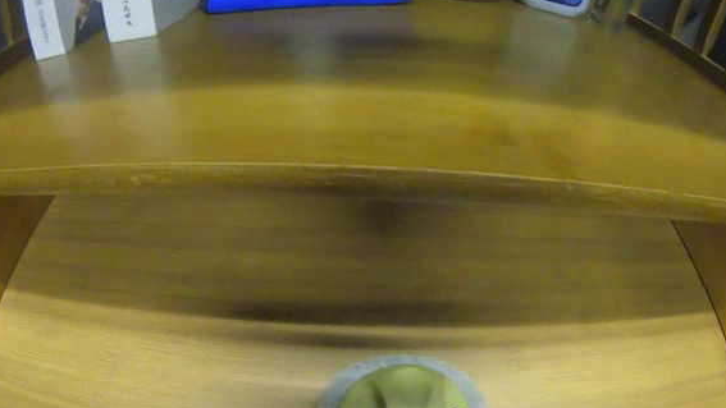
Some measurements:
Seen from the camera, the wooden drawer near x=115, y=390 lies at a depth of 16.0 cm.
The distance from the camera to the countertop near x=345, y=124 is 12.5 cm.
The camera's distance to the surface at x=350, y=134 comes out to 12.0 cm.
